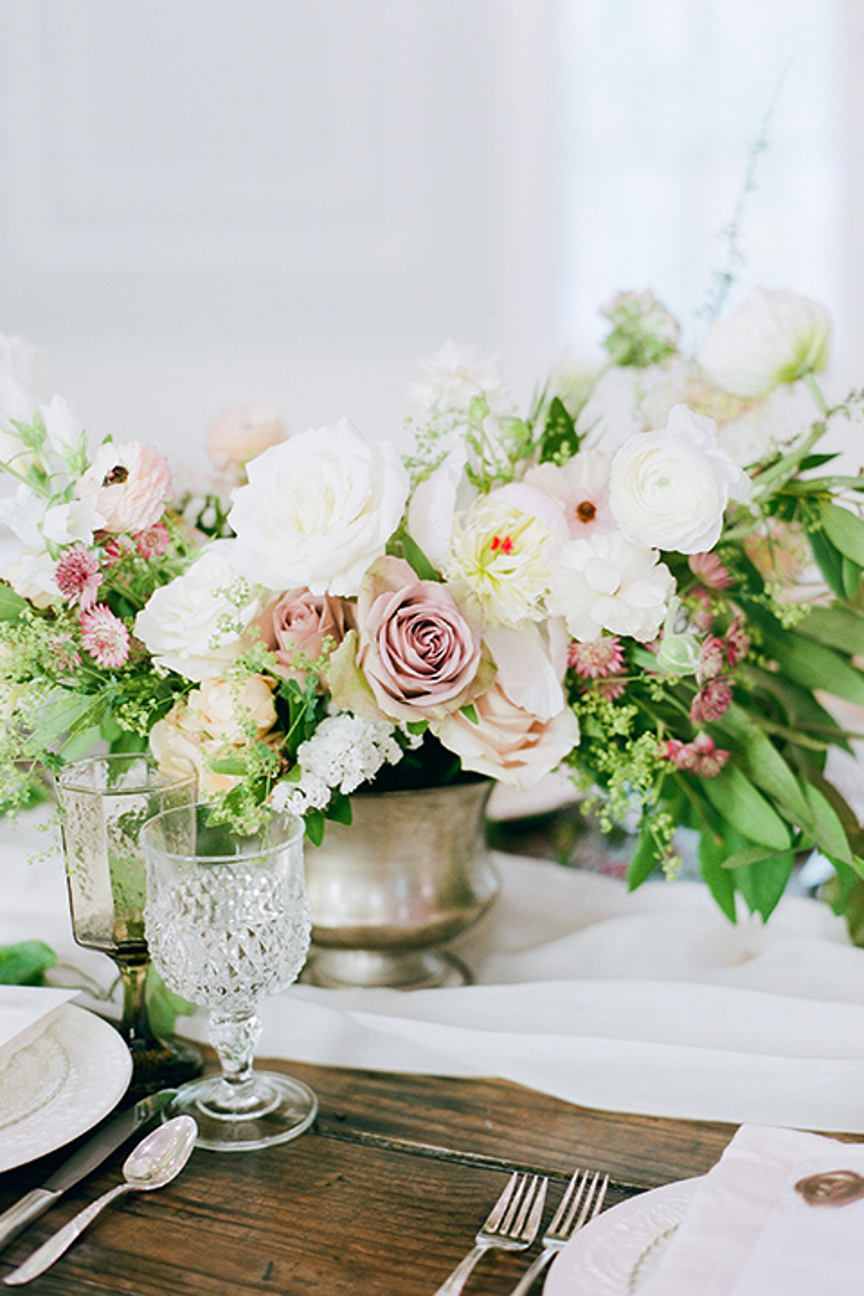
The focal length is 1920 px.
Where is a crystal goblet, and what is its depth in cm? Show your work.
Pixel: (229, 962)
Endpoints: (204, 803), (251, 1145)
Span in pixels = √((251 - 204)² + (1145 - 803)²) = 345 px
Actual span ≈ 17.0 cm
Depth = focal length · actual span / span in pixels = 1920 · 17.0 / 345 = 94.6 cm
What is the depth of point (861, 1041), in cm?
101.0
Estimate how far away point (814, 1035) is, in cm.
102.2
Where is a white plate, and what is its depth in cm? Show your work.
Pixel: (621, 1244)
Endpoints: (546, 1295), (697, 1181)
Span in pixels = √((697 - 546)² + (1295 - 1181)²) = 189 px
Actual span ≈ 8.2 cm
Depth = focal length · actual span / span in pixels = 1920 · 8.2 / 189 = 83.3 cm
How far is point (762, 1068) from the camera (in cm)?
99.5
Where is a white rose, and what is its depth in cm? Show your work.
Pixel: (319, 510)
Endpoints: (249, 569), (393, 447)
Span in pixels = √((393 - 249)² + (569 - 447)²) = 189 px
Actual span ≈ 9.1 cm
Depth = focal length · actual span / span in pixels = 1920 · 9.1 / 189 = 92.4 cm
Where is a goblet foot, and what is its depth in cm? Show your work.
Pixel: (249, 1116)
Endpoints: (164, 1115), (317, 1107)
Span in pixels = √((317 - 164)² + (1115 - 1107)²) = 153 px
Actual span ≈ 7.7 cm
Depth = focal length · actual span / span in pixels = 1920 · 7.7 / 153 = 96.6 cm
